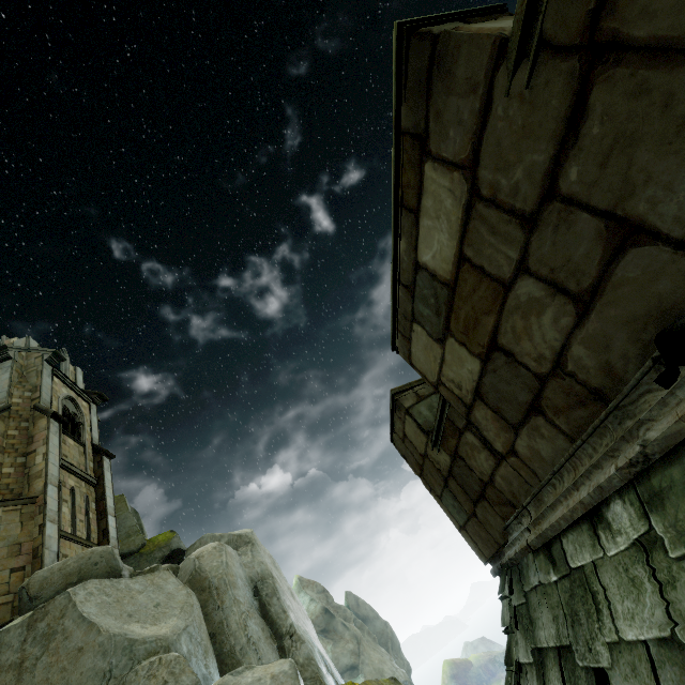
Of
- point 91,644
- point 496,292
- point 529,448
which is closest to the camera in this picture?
point 496,292

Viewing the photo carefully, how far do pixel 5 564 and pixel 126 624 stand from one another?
19.5ft

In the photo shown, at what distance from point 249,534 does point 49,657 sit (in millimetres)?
11245

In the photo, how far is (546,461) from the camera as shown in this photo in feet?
7.61

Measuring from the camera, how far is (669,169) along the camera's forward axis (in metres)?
1.14

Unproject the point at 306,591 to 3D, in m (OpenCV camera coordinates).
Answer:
(-6.18, 42.89, 59.03)

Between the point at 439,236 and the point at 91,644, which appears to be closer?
the point at 439,236

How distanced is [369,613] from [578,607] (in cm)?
7782

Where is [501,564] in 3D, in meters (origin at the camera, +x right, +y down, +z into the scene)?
(1.46, 2.04, 3.14)

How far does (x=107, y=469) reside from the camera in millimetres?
19078

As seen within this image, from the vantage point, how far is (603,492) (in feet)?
5.55

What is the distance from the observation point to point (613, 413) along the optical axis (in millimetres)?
1674

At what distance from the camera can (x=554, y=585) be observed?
2.20 metres

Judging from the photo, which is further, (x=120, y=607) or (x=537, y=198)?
(x=120, y=607)

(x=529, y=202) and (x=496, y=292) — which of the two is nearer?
(x=529, y=202)

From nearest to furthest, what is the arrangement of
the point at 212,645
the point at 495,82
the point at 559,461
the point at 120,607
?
the point at 495,82
the point at 559,461
the point at 120,607
the point at 212,645

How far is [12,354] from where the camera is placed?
18.2 m

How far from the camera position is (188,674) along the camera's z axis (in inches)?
327

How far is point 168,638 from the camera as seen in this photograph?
9.19 metres

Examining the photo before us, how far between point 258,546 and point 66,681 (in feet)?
37.1

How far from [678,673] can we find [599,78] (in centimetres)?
216

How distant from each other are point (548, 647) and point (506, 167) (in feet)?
9.84

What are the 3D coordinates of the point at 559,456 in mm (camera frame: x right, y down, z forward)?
(1384, 728, 2188)
